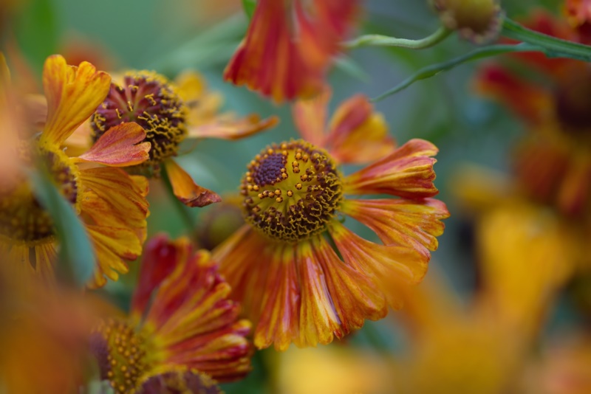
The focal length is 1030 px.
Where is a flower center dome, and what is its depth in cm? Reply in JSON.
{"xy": [291, 191], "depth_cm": 18.5}
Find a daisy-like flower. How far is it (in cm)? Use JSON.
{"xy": [313, 220], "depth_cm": 18.5}
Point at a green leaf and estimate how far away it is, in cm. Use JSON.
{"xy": [454, 63], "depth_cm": 17.0}
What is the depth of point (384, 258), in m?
0.18
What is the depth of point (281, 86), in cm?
20.3
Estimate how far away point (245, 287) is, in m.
0.19
